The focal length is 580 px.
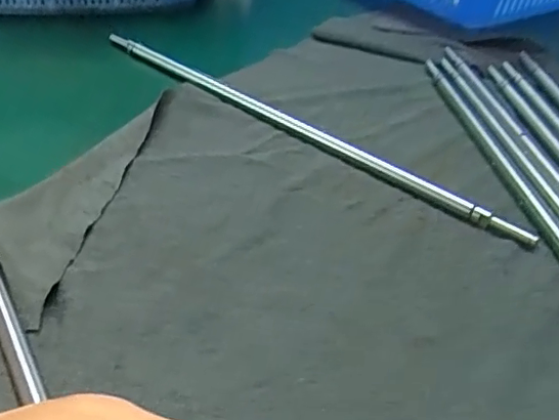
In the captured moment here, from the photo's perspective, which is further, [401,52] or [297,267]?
[401,52]

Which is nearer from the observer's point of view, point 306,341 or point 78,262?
point 306,341

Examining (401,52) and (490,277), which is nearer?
(490,277)

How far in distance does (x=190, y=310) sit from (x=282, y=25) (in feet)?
1.332

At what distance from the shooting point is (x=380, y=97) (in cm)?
33.0

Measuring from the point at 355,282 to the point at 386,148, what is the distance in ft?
0.319

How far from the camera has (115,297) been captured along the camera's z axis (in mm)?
205

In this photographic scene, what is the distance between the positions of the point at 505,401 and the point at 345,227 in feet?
0.295

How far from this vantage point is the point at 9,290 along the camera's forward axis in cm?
20.2

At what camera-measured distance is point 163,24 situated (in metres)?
0.430

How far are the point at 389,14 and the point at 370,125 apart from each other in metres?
0.154

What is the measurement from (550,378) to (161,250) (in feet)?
0.467

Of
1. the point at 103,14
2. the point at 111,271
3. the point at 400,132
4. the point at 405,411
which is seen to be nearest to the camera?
the point at 405,411

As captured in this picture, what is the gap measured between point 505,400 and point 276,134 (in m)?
0.166

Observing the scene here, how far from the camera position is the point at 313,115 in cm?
32.0

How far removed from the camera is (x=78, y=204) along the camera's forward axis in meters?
0.247

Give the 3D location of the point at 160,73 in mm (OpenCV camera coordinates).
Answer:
(-73, -84, 358)

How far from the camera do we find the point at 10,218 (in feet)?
0.751

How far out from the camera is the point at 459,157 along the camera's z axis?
284 mm

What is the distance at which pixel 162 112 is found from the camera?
31.0 cm

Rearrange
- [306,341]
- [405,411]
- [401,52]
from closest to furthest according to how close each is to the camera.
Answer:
1. [405,411]
2. [306,341]
3. [401,52]

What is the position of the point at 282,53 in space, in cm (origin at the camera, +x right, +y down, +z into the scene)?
(0.2, -9.8, 36.8)

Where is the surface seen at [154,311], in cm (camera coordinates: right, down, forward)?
(-4.4, 3.5, 20.3)
